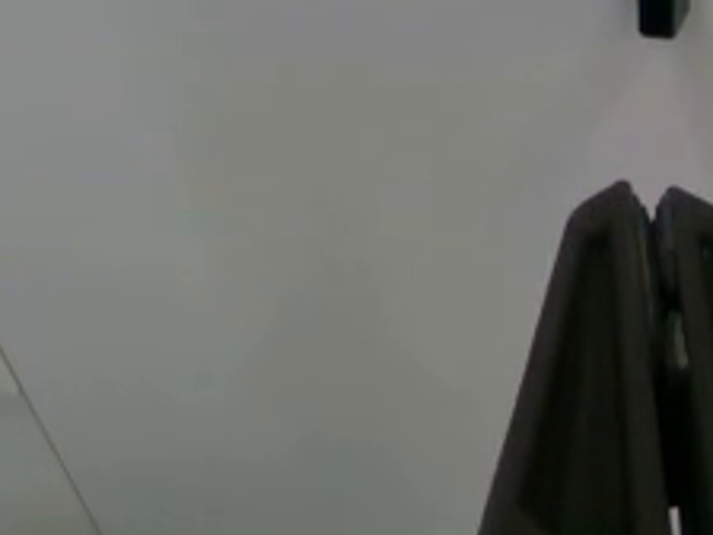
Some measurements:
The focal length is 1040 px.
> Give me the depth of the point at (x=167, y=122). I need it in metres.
0.412 metres
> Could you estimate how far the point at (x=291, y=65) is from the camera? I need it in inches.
14.4 inches
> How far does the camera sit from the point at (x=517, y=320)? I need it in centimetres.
39.8 centimetres
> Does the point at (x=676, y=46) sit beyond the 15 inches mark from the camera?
nope
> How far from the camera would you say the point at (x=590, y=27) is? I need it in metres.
0.299 metres
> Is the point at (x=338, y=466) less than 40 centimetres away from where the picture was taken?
nope
